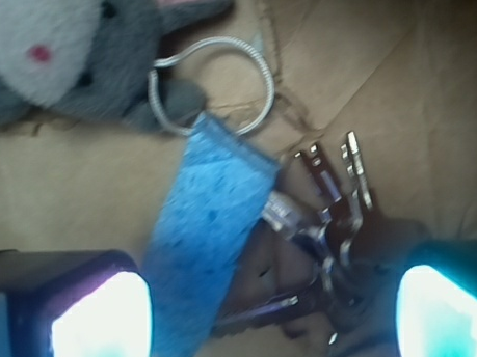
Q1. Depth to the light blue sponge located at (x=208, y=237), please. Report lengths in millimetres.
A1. 95 mm

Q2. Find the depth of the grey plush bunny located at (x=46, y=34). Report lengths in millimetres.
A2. 71 mm

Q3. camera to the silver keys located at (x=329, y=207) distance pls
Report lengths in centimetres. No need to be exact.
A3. 12 cm

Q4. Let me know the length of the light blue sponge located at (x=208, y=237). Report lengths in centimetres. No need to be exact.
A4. 7 cm

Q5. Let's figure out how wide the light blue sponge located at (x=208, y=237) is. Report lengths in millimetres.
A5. 24 mm

